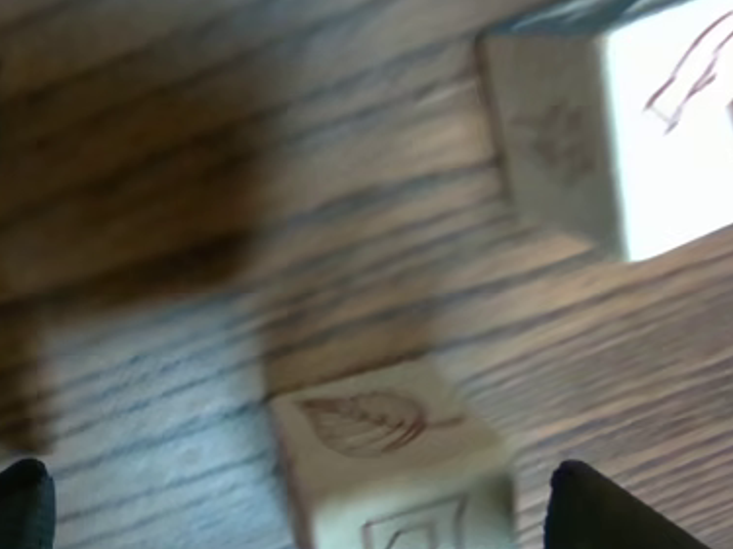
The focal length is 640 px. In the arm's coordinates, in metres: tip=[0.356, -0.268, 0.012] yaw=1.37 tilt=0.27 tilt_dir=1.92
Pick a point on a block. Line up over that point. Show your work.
Block: pixel (653, 77)
Spot straight below the gripper: (282, 495)
Gap right in the image ≈ 0.041 m
Gap up in the image ≈ 0.060 m
Image right, in the arm's axes = (cos(yaw), sin(yaw)) = (cos(1.37), sin(1.37)) = (0.199, 0.980)
Image up, in the arm's axes = (-sin(yaw), cos(yaw)) = (-0.980, 0.199)
Move = gap right · image right + gap up · image up = 0.041 · (0.199, 0.980) + 0.060 · (-0.980, 0.199) = (-0.051, 0.052) m
Goal = tip + move = (0.356, -0.268) + (-0.051, 0.052) = (0.305, -0.216) m
Length of the move = √((-0.051)² + 0.052²) = 0.073 m
Already lined up (within 0.02 m)? 0.073 ≥ 0.02, so no
